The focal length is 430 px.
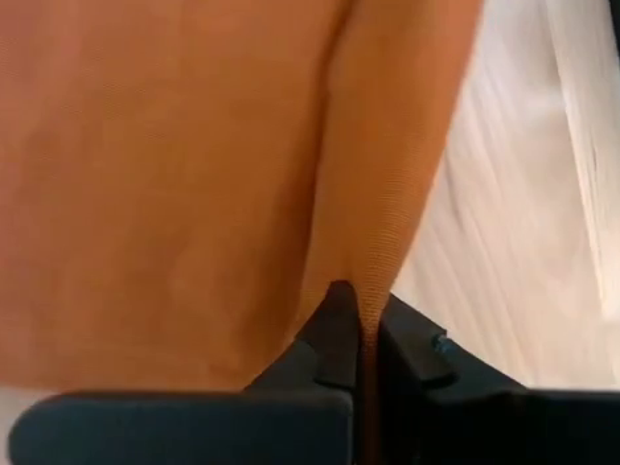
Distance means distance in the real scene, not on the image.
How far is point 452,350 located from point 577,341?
0.483 ft

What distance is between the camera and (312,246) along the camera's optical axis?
0.126 meters

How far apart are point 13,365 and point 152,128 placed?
2.57 inches

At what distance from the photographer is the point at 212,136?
0.119 meters

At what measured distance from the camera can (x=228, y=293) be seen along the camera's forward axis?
0.392ft

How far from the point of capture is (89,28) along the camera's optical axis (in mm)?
106

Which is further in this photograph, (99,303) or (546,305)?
(546,305)

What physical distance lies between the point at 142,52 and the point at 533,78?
0.148 meters

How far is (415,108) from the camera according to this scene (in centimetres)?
12.0

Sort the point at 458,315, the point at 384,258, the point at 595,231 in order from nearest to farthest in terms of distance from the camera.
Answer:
the point at 384,258, the point at 458,315, the point at 595,231

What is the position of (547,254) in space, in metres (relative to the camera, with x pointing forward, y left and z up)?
(0.174, -0.098, -0.009)

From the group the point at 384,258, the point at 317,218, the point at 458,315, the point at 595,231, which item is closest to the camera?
the point at 384,258

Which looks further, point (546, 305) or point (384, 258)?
point (546, 305)

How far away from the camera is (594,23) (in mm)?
188

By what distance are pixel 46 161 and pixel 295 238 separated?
0.218 feet

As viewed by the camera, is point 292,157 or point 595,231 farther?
point 595,231

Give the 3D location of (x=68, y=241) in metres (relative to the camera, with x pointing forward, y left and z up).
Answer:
(0.104, 0.058, -0.002)

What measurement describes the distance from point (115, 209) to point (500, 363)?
0.145 m

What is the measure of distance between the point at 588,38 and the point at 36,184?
0.220m

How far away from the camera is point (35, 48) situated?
0.102 meters

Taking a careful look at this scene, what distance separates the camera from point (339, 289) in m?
0.100

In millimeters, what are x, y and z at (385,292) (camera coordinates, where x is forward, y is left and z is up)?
(97, -17, -14)

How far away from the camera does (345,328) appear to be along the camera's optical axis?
78 millimetres
